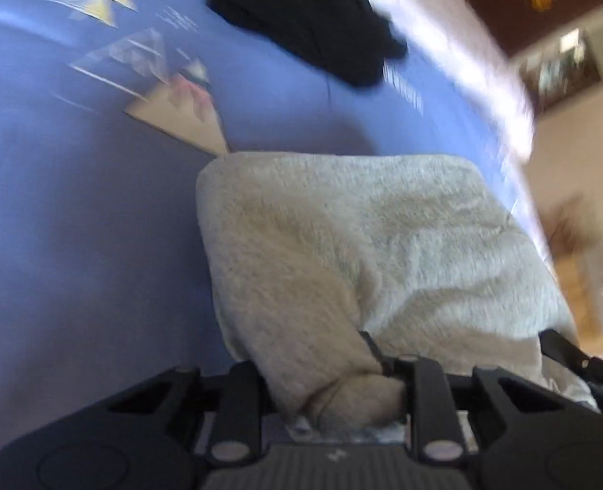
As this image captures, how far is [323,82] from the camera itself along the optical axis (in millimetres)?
403

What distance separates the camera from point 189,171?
0.757 ft

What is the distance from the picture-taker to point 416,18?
0.717 metres

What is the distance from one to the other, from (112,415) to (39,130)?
18.4 cm

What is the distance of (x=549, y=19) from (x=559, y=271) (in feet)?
7.186

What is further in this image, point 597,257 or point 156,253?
point 597,257

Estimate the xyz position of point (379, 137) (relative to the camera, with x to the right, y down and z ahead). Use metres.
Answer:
(0.096, -0.136, 0.437)

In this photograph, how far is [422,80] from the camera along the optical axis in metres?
0.694

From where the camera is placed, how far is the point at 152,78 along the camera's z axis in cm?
23.9

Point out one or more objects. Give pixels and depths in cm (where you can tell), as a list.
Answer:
- blue bed sheet [37, 227]: 14.9 cm
- light grey fleece pants [352, 256]
- black folded garment [304, 14]: 36.4 cm

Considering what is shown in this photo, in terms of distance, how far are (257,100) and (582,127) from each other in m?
2.329

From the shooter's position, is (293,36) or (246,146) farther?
(293,36)

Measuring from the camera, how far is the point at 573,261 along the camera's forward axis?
1.215 meters

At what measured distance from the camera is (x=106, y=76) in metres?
0.211

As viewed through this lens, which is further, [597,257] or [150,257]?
[597,257]

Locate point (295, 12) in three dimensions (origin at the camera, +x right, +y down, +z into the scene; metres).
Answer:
(-0.013, -0.266, 0.355)

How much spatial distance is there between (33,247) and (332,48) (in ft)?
1.264

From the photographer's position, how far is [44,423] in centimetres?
11.4
